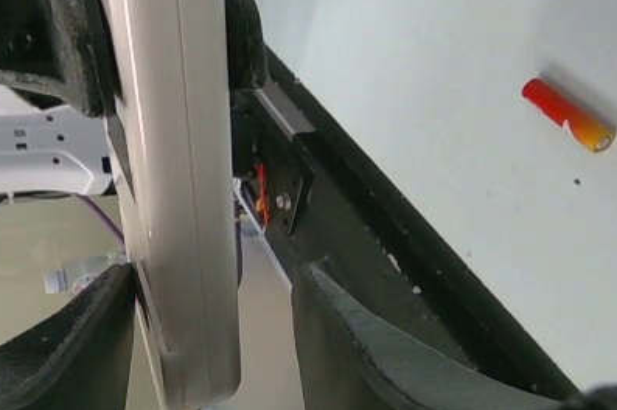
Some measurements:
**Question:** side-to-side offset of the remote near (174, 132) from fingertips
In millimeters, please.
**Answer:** From here, 6 mm left.

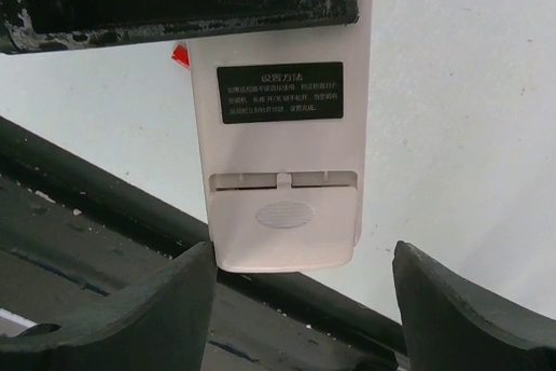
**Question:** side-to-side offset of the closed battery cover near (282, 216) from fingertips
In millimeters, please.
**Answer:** From here, 7 mm left.

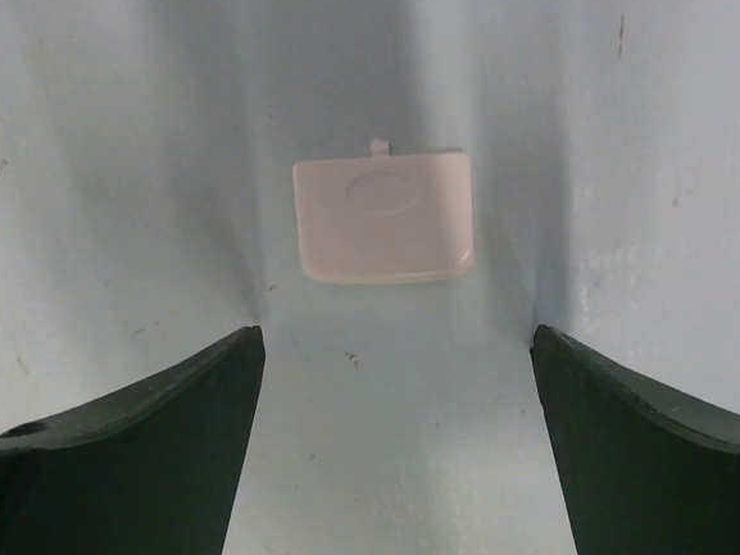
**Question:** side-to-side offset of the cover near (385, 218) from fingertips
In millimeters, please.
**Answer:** From here, 3 mm left.

